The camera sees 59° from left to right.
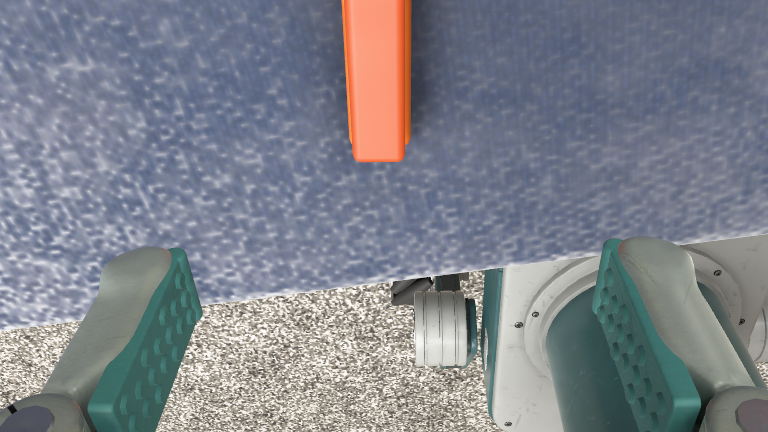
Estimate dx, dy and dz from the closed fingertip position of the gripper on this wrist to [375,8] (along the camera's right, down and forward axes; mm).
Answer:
(-4, -71, 78)

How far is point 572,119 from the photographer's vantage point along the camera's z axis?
0.243m

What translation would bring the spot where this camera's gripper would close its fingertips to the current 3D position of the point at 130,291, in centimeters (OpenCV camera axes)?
(-4.1, 0.2, -1.4)

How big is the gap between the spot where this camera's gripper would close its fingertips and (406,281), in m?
0.965

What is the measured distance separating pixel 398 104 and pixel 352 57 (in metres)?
0.022

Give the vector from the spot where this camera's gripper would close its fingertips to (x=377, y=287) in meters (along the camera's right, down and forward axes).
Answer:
(-0.014, 0.124, 1.151)

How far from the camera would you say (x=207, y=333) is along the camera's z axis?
4.445 ft

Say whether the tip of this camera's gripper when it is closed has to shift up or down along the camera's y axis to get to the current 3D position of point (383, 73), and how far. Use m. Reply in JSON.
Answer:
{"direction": "up", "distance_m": 0.054}

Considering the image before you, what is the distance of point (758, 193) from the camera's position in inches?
10.28

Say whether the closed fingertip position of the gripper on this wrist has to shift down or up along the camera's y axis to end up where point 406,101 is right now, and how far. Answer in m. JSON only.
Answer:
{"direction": "up", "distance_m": 0.049}

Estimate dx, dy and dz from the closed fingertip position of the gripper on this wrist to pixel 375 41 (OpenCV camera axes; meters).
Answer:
(-0.004, -0.063, 0.084)

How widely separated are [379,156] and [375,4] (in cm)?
5.3

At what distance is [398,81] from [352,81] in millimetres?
14

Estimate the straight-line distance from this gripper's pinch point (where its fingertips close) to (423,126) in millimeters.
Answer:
134

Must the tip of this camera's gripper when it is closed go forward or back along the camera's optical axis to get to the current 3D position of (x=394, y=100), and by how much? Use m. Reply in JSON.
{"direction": "forward", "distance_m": 0.097}

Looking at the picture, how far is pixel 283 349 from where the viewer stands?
137.9 centimetres

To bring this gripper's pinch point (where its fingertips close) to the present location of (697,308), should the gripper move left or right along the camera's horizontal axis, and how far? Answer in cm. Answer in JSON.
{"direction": "right", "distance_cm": 4.4}

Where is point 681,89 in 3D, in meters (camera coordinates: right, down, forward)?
(0.103, -0.044, 0.236)

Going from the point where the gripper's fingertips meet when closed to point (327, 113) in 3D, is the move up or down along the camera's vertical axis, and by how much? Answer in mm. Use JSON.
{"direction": "up", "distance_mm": 47}

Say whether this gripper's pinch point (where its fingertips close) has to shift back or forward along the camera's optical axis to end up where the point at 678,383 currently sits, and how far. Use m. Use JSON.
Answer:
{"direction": "back", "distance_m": 0.031}
